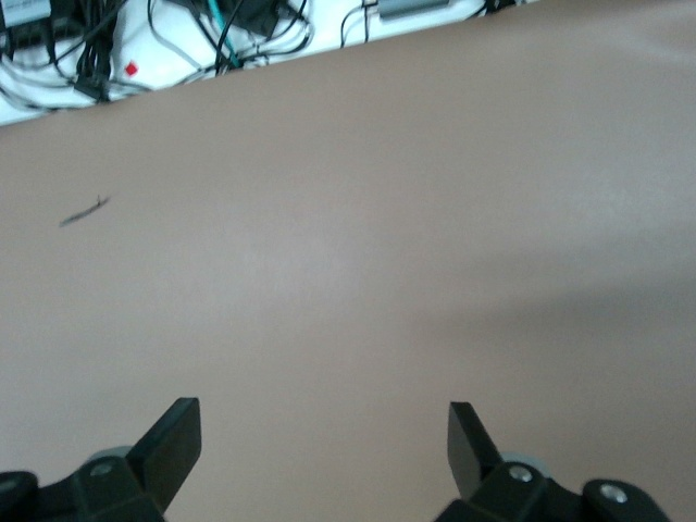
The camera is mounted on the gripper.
Report the depth value at the spot at pixel 433,481. I need it in cm. 56.7
Check whether the distance from the camera to the spot at pixel 646,380 is below 26 cm. No
How much distance separates the camera from the spot at pixel 321,83? I need it in cm. 57.6
Find the distance between the spot at pixel 54,138 and the spot at pixel 546,126. I need it in cm. 70.0
How far off is the spot at pixel 107,236 from the spot at pixel 302,102? I need it in cm. 34.6
Tell me how far into the scene the spot at pixel 302,102 sits, measured from the camera. I need it in cm. 57.9
